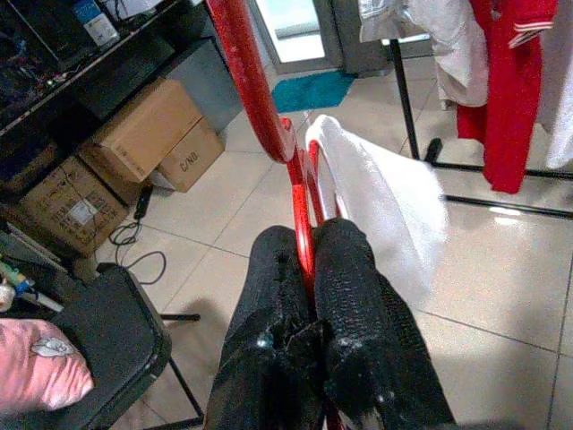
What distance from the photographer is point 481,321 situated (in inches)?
34.08

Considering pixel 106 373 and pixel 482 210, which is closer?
pixel 106 373

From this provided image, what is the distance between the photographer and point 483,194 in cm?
108.6

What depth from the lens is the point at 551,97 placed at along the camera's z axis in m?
0.737

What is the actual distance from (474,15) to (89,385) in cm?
107.1

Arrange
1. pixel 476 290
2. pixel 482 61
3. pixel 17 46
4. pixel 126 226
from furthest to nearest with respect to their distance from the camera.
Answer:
pixel 126 226
pixel 17 46
pixel 476 290
pixel 482 61

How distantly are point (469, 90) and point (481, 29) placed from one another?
117mm

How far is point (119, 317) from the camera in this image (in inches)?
32.94

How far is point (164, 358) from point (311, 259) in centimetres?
77.2

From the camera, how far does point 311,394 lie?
0.203 ft

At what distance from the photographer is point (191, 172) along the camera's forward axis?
5.605 ft

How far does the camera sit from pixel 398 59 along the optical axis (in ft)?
3.126

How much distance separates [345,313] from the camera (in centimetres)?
6.1

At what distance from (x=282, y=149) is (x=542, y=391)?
3.034ft

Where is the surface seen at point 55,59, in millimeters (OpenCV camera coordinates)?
(-843, -543, 1286)

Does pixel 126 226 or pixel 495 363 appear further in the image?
pixel 126 226

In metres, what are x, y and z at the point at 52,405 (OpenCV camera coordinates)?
(-0.469, 0.376, 0.712)

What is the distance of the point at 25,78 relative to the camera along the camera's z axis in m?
1.304

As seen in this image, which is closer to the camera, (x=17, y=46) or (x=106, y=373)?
(x=106, y=373)

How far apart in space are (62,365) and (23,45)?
1.146 metres

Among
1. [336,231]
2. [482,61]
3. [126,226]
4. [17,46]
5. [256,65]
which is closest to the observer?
[256,65]

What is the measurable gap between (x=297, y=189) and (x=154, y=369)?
2.516 feet

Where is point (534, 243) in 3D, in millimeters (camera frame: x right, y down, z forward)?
(616, 78, 935)
